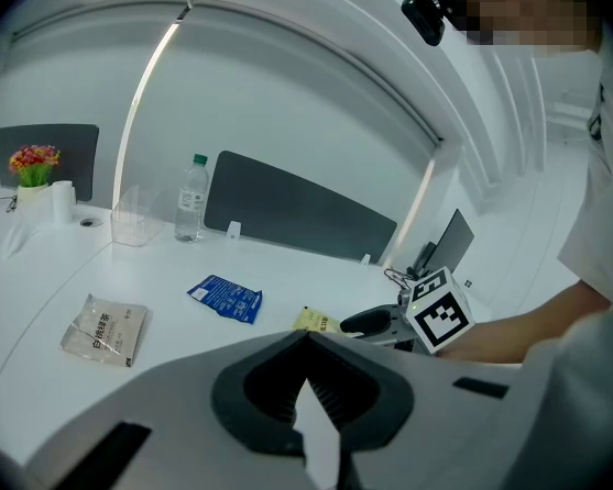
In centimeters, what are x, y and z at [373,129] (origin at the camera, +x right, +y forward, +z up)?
(37.9, 80.6, 66.4)

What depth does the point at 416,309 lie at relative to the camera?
0.537 ft

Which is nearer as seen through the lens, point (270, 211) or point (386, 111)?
point (270, 211)

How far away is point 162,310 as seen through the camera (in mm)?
187

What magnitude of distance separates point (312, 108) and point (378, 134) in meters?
0.42

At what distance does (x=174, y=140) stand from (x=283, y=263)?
2.319ft

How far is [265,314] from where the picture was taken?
10.74 inches

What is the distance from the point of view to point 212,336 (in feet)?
0.63

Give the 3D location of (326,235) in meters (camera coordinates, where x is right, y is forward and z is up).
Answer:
(0.076, 0.639, 0.037)

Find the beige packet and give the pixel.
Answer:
(105, 329)

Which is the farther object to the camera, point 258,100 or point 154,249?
point 258,100

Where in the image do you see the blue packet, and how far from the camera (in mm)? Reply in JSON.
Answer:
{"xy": [225, 298], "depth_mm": 258}

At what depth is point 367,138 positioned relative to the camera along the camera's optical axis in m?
0.82

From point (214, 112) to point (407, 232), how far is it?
4.577ft

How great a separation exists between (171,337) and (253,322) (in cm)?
12.3

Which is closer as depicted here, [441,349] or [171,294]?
[441,349]

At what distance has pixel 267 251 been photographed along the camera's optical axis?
1.725 ft

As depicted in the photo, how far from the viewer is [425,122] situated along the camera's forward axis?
883 millimetres

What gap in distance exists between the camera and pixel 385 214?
107.8 cm
